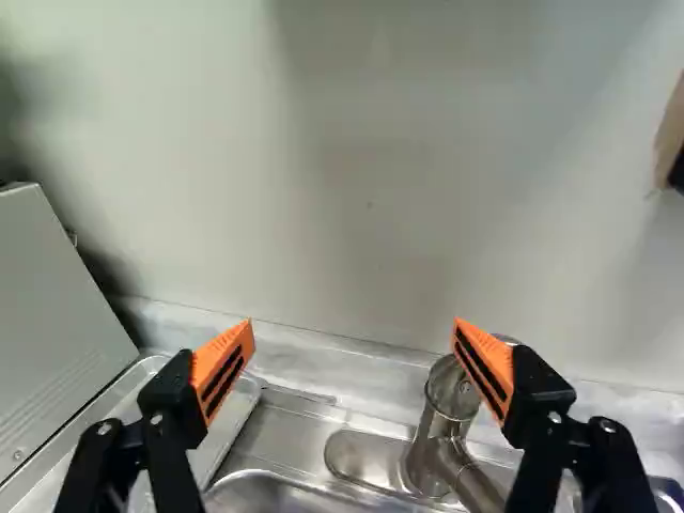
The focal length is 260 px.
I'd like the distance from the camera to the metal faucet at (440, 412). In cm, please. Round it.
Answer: Its depth is about 23cm.
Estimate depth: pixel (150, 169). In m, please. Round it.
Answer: 0.32m or so.
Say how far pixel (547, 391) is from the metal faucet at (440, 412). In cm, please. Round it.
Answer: roughly 14cm
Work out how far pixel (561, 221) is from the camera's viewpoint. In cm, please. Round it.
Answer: Maybe 24cm.
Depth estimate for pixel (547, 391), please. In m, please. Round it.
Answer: Looks like 0.11m.
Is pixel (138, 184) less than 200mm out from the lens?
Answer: no
